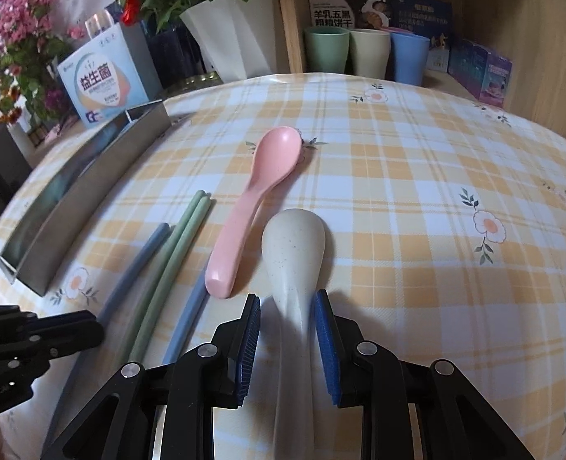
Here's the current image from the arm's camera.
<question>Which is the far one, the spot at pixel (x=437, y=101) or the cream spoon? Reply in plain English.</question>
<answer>The spot at pixel (x=437, y=101), by depth.</answer>
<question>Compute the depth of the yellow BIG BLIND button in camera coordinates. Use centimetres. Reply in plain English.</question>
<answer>This image doesn't seem to have a yellow BIG BLIND button in it.</answer>
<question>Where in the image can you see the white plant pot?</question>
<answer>(x=232, y=29)</answer>
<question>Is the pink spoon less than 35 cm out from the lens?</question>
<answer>yes</answer>
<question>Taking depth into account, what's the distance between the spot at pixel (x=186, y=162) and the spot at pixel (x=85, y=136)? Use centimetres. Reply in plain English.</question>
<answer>Around 41.8 cm, point to point.</answer>
